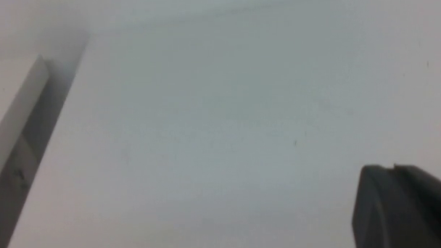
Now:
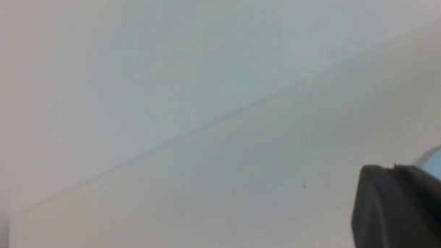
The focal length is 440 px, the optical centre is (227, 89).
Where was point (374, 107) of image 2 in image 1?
out of view
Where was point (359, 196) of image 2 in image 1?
on the gripper
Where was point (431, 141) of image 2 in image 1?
out of view
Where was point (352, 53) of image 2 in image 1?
out of view
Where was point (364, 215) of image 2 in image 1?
on the gripper
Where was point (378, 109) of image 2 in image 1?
out of view
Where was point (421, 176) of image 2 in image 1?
on the gripper
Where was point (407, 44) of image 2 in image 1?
out of view
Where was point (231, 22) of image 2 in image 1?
out of view
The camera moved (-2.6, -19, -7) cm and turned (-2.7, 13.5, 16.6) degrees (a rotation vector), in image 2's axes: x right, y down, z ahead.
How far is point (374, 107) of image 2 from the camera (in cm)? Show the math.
Same point in image 1: out of view, so can't triangulate
Estimated depth ≈ 62.1 cm
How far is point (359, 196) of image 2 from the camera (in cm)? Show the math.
Same point in image 1: it moves with the camera, so can't triangulate
Estimated depth ≈ 11.5 cm
